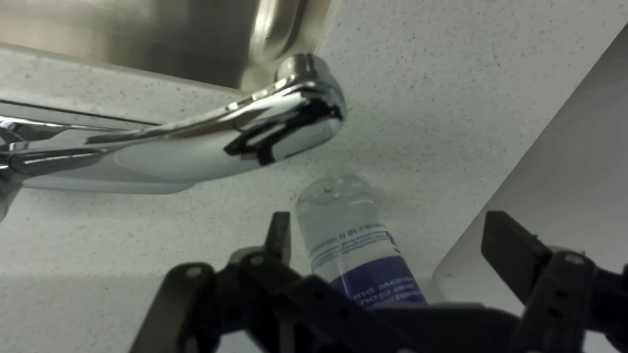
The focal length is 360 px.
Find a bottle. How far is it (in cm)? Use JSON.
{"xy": [338, 215], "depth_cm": 32.3}
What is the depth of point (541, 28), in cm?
28.5
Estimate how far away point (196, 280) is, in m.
0.103
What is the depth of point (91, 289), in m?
0.328
